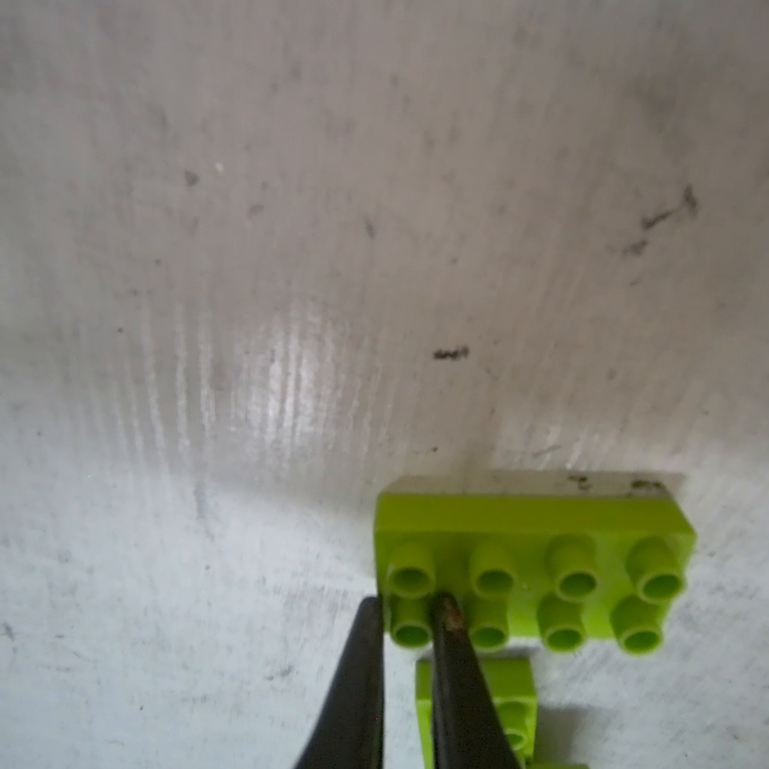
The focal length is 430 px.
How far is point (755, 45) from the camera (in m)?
0.06
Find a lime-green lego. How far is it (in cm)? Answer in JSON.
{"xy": [564, 570], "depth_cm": 8.6}
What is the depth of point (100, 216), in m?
0.07
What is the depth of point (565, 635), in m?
0.10
